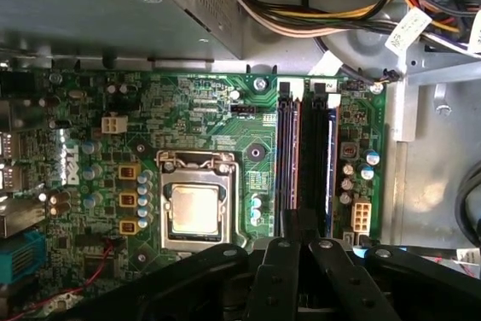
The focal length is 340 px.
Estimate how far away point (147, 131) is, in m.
0.217
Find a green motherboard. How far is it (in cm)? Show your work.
Position in the image: (122, 127)
Edge pixels: (14, 194), (380, 194)
Apparent size = 380 - 14 = 366 px
True size ≈ 24.3 cm
Depth = focal length × true size / apparent size = 340 × 24.3 / 366 = 22.6 cm
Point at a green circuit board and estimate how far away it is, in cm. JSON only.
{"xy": [173, 110], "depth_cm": 21.5}
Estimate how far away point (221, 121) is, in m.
0.215
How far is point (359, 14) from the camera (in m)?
0.206
